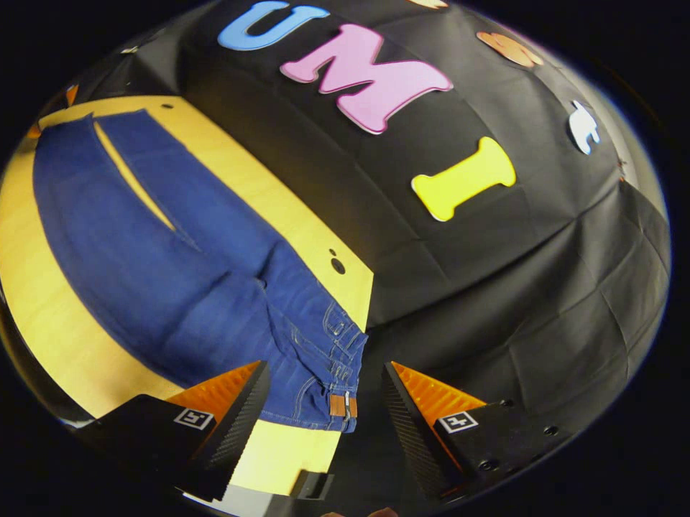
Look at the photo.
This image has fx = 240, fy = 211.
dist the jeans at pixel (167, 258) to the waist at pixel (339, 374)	32.9cm.
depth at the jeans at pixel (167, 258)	23.0cm.
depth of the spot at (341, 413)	27.1cm.
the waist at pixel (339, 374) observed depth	33.7cm.
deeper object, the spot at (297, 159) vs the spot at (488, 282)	The spot at (488, 282).
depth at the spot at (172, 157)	31.6cm.
